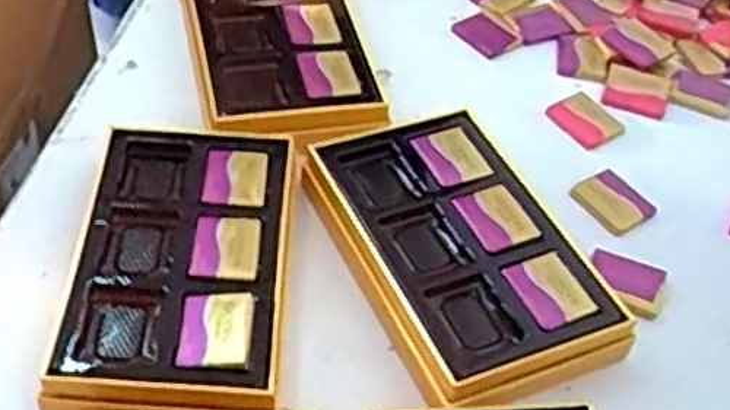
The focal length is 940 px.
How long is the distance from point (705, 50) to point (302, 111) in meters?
0.307

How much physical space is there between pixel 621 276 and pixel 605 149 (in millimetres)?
104

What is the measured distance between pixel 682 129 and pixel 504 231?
18.7 cm

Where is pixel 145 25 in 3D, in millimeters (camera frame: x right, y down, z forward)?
(-148, -121, 627)

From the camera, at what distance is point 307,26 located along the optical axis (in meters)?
0.589

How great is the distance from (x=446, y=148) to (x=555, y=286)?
4.12 inches

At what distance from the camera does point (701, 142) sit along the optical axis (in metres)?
0.594

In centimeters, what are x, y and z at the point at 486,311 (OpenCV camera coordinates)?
(5.8, 5.1, 45.3)

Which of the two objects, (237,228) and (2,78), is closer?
(237,228)

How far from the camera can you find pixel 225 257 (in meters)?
0.449

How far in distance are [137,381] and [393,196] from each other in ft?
0.569

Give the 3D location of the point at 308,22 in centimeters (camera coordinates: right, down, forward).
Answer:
(-3.6, -11.5, 59.1)

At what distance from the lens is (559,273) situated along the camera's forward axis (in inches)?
18.31

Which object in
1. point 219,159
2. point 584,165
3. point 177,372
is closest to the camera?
point 177,372

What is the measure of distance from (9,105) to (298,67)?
11.45 inches

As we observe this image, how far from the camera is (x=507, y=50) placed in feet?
2.108

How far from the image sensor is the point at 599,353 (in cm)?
45.5

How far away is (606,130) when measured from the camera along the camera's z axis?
590 mm

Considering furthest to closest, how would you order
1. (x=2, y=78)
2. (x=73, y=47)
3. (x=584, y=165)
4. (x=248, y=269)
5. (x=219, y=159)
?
1. (x=73, y=47)
2. (x=2, y=78)
3. (x=584, y=165)
4. (x=219, y=159)
5. (x=248, y=269)

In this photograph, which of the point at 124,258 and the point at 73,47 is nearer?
the point at 124,258

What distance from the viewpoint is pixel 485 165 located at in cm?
51.1

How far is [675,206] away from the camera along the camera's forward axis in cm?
55.2

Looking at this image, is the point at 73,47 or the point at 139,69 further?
the point at 73,47
